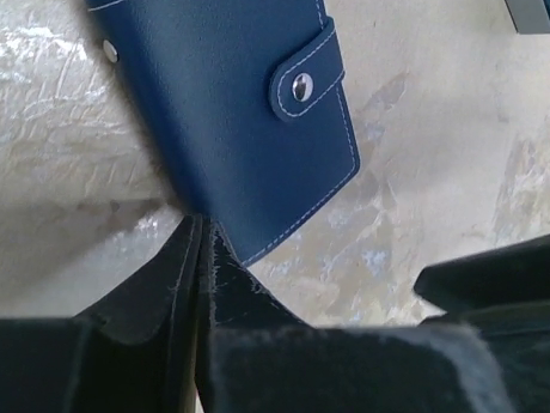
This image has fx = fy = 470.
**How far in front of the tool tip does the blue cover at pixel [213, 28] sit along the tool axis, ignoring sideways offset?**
About 1.5 in, forward only.

